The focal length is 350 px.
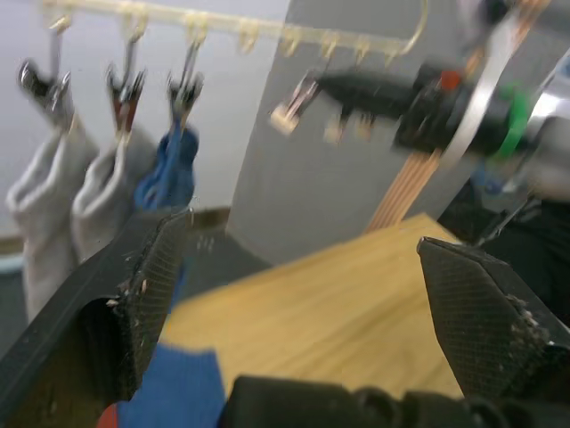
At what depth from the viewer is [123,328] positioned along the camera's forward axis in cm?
6.3

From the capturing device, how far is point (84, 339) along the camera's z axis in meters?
0.060

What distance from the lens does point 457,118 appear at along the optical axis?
0.233m

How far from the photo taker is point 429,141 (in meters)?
0.245

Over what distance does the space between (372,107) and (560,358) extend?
216 millimetres

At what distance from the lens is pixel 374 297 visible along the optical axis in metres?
0.429

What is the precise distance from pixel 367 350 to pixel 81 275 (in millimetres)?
352

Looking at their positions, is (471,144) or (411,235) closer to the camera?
(471,144)

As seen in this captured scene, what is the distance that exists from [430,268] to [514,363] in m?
0.038

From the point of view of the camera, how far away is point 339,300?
41.7cm

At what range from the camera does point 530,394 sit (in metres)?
0.064

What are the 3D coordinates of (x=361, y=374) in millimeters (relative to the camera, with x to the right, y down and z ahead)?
(78, 159, 345)

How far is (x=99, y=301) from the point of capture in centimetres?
6.0

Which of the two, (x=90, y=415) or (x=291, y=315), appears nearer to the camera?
(x=90, y=415)

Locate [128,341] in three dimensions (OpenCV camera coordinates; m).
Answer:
(-0.028, 0.024, 0.065)

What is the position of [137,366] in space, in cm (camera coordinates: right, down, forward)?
(-2.9, 3.0, 6.9)

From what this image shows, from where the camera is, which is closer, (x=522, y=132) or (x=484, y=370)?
(x=484, y=370)

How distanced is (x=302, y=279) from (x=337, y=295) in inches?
1.85

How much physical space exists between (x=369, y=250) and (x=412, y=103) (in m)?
0.292

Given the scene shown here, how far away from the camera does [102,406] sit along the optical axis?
67mm

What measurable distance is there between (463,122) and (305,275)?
265 millimetres

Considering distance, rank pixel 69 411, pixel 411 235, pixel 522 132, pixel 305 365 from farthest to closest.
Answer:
pixel 411 235, pixel 305 365, pixel 522 132, pixel 69 411

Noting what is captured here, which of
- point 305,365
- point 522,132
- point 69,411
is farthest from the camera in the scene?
point 305,365
